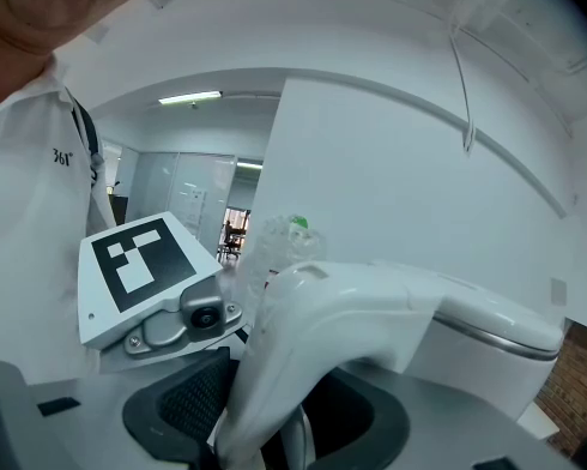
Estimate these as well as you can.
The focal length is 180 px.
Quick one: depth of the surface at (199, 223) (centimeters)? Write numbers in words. three hundred twelve centimetres
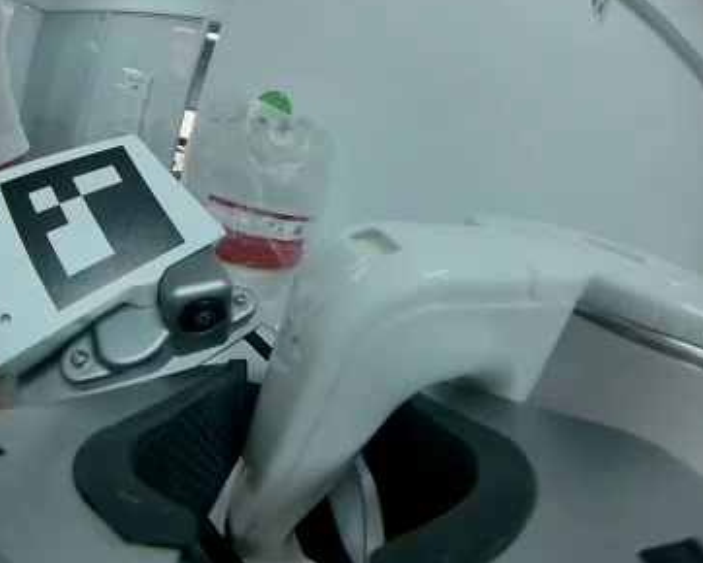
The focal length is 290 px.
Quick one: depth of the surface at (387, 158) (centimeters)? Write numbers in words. sixty-seven centimetres
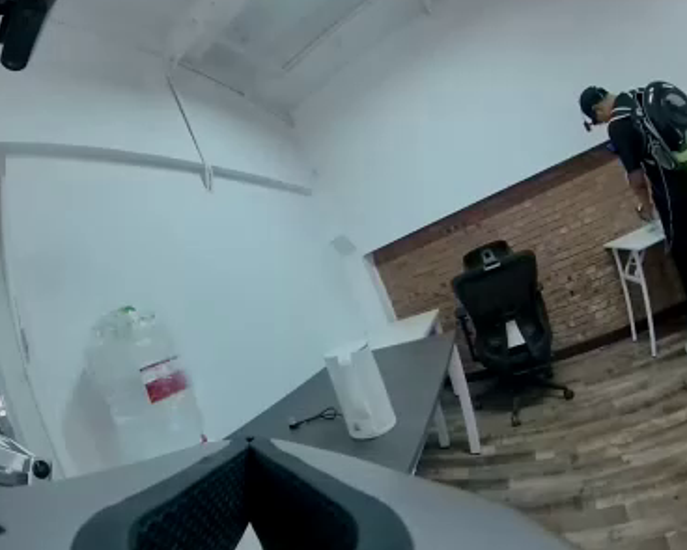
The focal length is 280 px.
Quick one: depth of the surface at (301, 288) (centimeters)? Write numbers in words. one hundred seventy-nine centimetres
